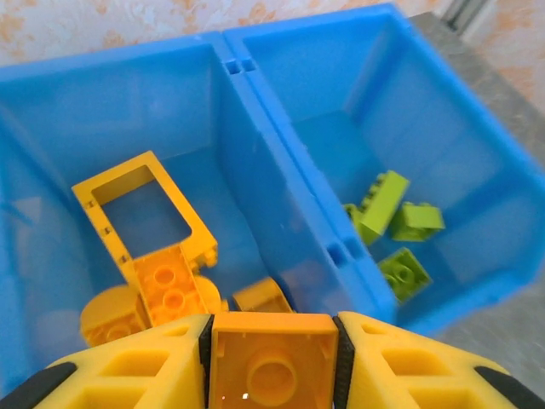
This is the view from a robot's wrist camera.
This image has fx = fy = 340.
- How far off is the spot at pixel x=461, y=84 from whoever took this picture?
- 0.242 m
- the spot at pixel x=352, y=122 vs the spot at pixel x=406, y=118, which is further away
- the spot at pixel x=352, y=122
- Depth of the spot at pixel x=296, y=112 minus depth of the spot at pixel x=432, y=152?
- 0.055 m
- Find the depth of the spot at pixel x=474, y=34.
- 0.508 m
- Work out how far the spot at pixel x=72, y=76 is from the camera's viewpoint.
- 0.201 m
